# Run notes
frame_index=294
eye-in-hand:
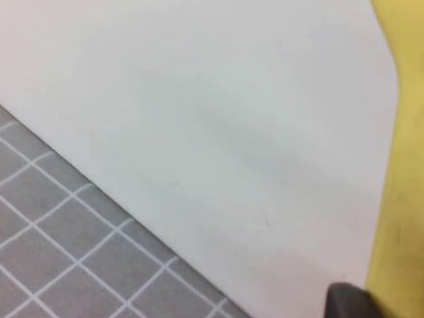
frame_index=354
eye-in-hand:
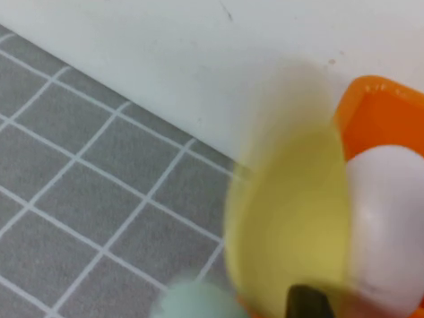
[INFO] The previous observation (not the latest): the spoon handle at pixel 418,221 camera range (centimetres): 11
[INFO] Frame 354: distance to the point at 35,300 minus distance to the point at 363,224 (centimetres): 12
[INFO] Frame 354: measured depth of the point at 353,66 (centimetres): 28
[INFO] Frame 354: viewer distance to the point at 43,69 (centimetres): 39
